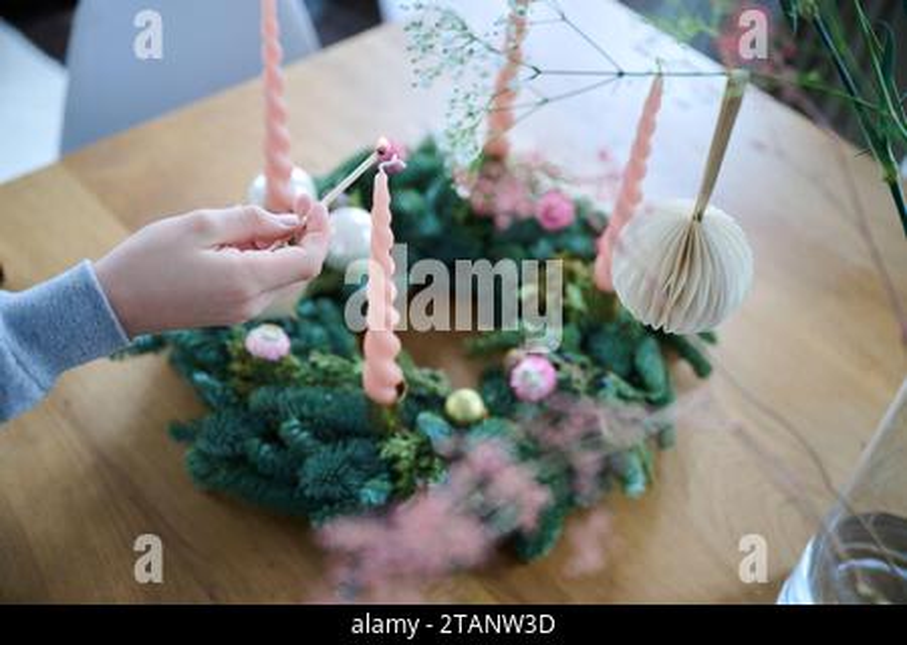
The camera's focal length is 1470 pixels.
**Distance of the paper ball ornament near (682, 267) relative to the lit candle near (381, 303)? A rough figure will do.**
Measured in 3D, the distance from the lit candle near (381, 303) to the paper ball ornament near (682, 267) is 10 in.

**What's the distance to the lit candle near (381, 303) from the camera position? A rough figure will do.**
From where the picture was taken, the lit candle near (381, 303) is about 41 in away.

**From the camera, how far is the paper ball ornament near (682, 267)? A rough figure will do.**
The image puts the paper ball ornament near (682, 267) at a depth of 35 in.

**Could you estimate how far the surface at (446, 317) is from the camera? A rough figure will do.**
From the viewpoint of this photo, the surface at (446, 317) is 51 in away.

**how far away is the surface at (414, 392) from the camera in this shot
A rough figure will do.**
The surface at (414, 392) has a depth from the camera of 46 in.

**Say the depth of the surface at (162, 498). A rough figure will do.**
From the viewpoint of this photo, the surface at (162, 498) is 45 in away.

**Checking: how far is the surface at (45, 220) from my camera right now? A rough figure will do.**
The surface at (45, 220) lies at roughly 52 in from the camera.

